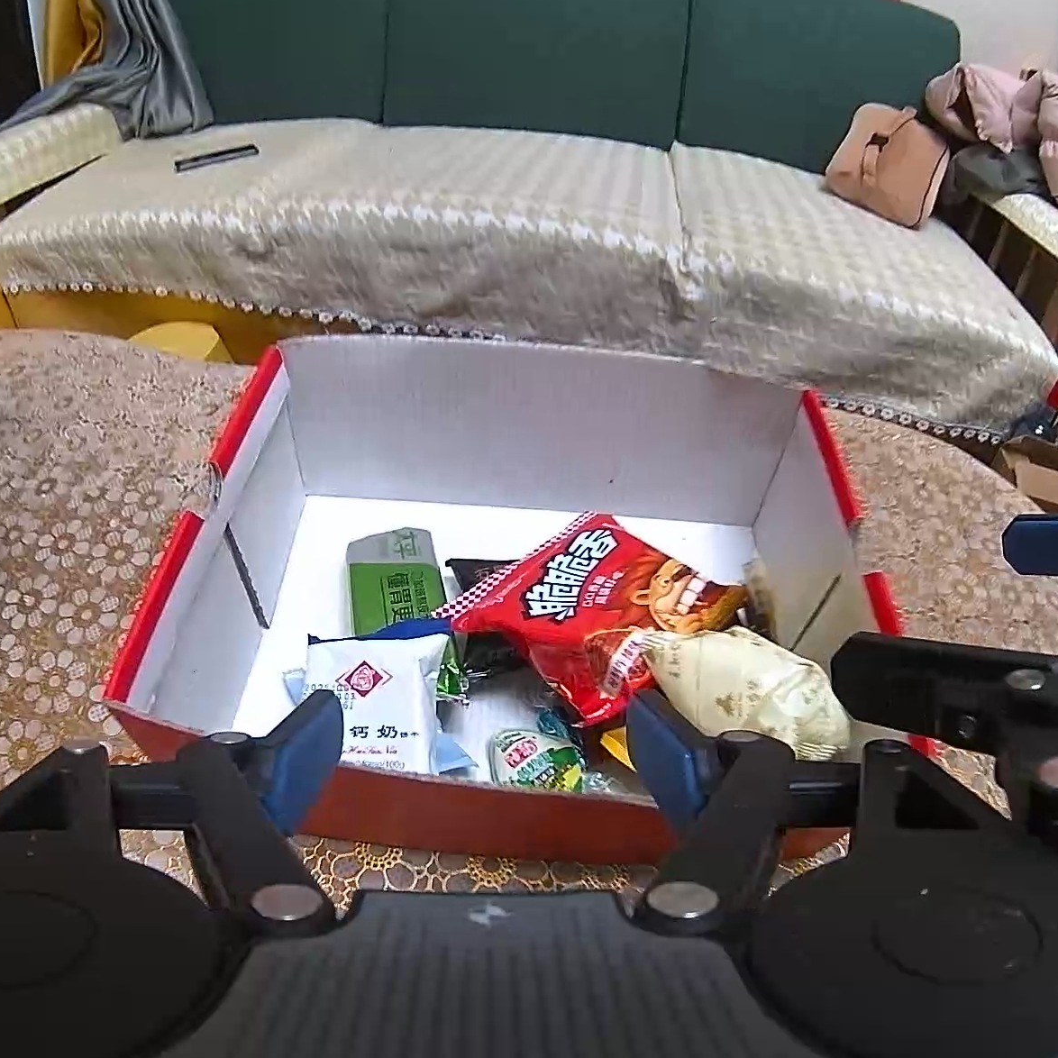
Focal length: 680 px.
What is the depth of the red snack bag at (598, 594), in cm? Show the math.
Real span ~ 7.3 cm
Endpoints: (541, 675), (638, 539)
Span in pixels = sqrt((638 - 541)**2 + (675 - 539)**2) = 167 px
Distance = focal length * real span / span in pixels = 680 * 7.3 / 167 = 29.7 cm
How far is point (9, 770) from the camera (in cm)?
26.9
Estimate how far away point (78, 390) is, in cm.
47.8
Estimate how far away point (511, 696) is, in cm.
31.3
